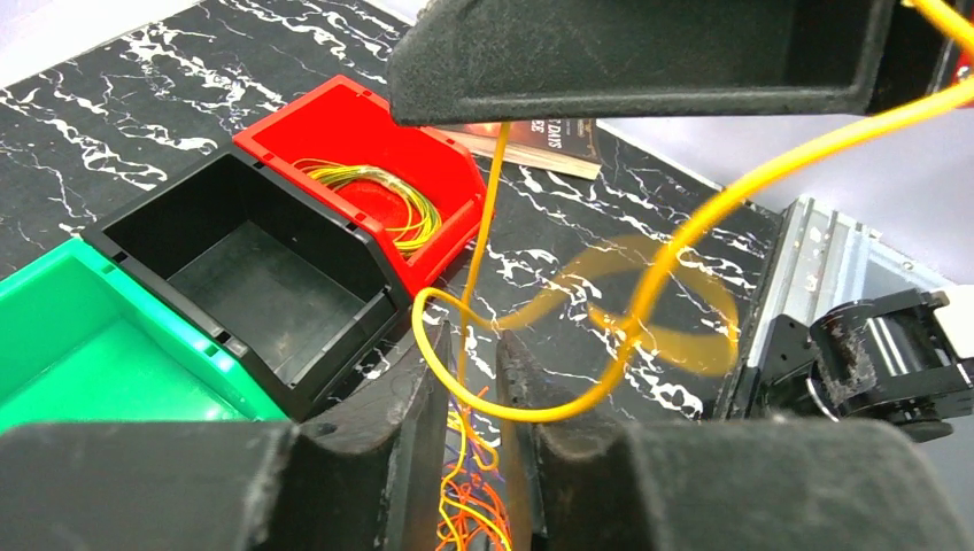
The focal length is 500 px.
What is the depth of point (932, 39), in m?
0.073
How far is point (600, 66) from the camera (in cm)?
8.8
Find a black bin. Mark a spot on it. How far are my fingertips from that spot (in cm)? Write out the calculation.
Where the fingertips would meet: at (470, 339), depth ≈ 14.9 cm
Black bin: at (255, 261), depth ≈ 40.8 cm
Ahead = object depth - fingertip depth = 40.8 - 14.9 = 25.9 cm
Right of the fingertips ≈ -18.1 cm
Down from the fingertips ≈ -3.3 cm
Straight-line distance = √(ahead² + right² + down²) = √(25.9² + (-18.1)² + (-3.3)²) = 31.8 cm
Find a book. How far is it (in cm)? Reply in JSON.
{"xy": [553, 146], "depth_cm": 52.9}
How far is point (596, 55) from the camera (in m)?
0.088
